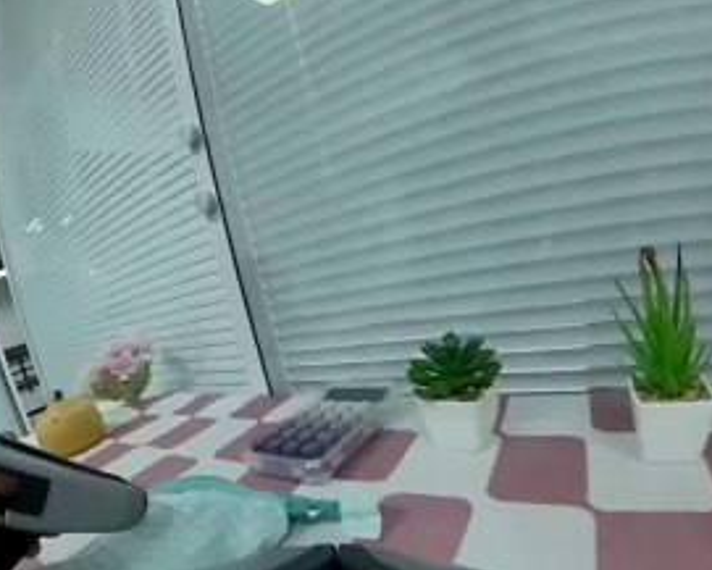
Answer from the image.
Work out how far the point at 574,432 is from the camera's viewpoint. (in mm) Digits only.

269

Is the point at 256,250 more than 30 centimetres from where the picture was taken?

yes

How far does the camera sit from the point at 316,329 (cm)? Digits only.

51.4

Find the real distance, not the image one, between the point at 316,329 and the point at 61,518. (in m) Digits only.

0.389

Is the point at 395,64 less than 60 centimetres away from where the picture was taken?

yes

